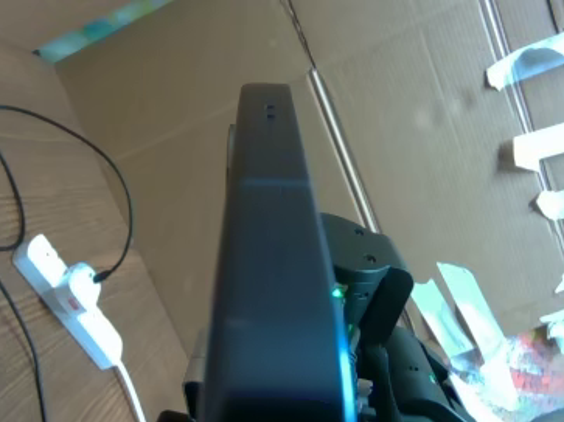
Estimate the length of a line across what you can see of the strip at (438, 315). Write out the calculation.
True size ≈ 16.2 cm
Edges: (419, 283), (461, 353)
Size in the image = √((461 − 419)² + (353 − 283)²) = 82 px
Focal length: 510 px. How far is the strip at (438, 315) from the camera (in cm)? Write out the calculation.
Depth = focal length × true size / size in the image = 510 × 16.2 / 82 = 100.8 cm
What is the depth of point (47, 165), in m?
0.78
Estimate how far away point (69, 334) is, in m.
0.66
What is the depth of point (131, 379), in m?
0.78
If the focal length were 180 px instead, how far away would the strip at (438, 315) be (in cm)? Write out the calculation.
Depth = focal length × true size / size in the image = 180 × 16.2 / 82 = 35.6 cm
